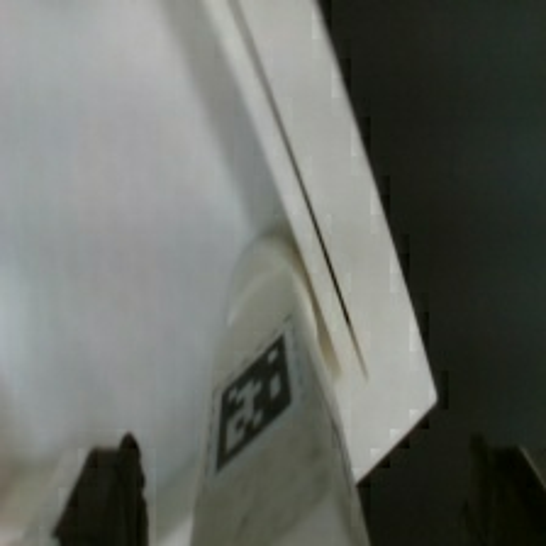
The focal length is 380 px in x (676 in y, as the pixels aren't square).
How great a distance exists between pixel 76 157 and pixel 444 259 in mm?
152

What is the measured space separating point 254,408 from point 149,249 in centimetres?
8.0

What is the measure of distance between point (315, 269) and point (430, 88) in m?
0.066

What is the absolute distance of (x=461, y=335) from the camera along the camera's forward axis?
175 mm

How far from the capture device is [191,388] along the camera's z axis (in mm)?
168

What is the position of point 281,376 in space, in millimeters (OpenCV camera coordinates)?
(1, 15, 95)

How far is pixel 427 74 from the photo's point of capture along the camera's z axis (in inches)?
6.05

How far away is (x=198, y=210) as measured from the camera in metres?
0.155

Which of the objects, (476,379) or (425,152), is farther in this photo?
(476,379)

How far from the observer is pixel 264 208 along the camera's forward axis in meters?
0.156

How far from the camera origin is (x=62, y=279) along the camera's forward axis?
15.5cm

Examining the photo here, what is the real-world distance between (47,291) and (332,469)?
0.439 ft

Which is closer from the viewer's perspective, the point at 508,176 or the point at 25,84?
the point at 25,84

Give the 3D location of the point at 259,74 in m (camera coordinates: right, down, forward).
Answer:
(-0.006, -0.035, 0.122)

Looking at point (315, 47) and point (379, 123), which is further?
point (379, 123)

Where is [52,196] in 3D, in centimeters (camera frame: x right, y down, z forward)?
(-8.7, -1.6, 14.9)

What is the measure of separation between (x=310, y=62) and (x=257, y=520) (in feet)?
0.268

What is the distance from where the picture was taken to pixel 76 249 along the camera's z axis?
0.154 metres

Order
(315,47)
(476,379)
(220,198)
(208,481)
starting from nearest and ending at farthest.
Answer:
(208,481) < (315,47) < (220,198) < (476,379)

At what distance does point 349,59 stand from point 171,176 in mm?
74

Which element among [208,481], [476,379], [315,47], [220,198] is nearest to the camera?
[208,481]

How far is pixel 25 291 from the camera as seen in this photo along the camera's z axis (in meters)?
0.155

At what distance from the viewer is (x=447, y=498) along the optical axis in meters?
0.191
